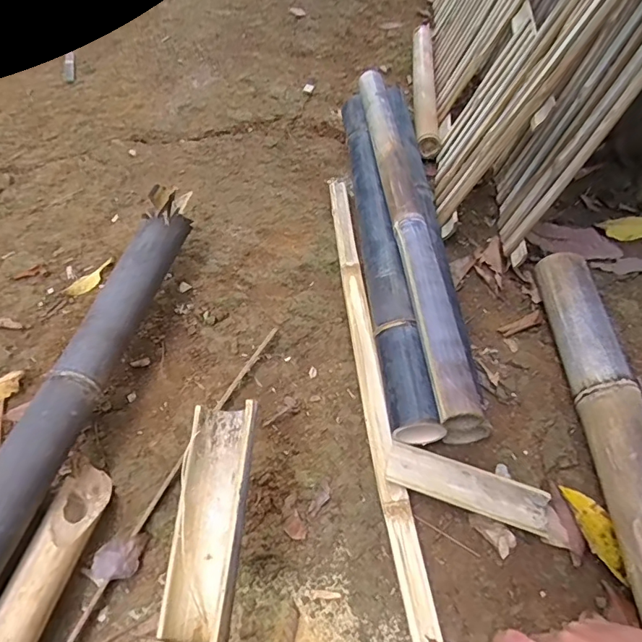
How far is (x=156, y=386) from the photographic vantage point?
30.14 inches

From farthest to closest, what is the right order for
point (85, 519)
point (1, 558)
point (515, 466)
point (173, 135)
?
point (173, 135) → point (515, 466) → point (85, 519) → point (1, 558)

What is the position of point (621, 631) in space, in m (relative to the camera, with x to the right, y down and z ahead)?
(0.242, 0.250, 0.376)

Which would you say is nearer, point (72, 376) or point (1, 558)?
point (1, 558)

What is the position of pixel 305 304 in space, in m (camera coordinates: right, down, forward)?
(-0.029, -0.032, 0.867)

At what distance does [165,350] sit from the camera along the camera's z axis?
796mm

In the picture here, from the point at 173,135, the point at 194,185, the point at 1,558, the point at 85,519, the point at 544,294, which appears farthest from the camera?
the point at 173,135

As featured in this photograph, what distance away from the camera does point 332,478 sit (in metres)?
0.687

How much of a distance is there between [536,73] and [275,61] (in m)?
0.932

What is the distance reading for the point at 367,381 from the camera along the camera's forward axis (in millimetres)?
770

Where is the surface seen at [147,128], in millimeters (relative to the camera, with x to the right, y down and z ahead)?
(-456, -507, 1229)

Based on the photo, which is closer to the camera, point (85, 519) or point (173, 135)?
point (85, 519)

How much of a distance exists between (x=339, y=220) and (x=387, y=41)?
34.25 inches

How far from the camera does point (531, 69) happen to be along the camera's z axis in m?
0.818

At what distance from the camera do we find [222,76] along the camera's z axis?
1.402 meters

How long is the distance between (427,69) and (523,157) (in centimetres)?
49.4

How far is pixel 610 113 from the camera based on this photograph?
0.709m

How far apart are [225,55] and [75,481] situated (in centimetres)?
136.2

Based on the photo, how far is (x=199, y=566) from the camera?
1.626ft

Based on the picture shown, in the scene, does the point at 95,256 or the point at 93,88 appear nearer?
the point at 95,256

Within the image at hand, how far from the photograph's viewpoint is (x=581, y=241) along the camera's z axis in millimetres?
972

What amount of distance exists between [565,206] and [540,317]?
34.4 centimetres

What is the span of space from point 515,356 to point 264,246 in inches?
20.82
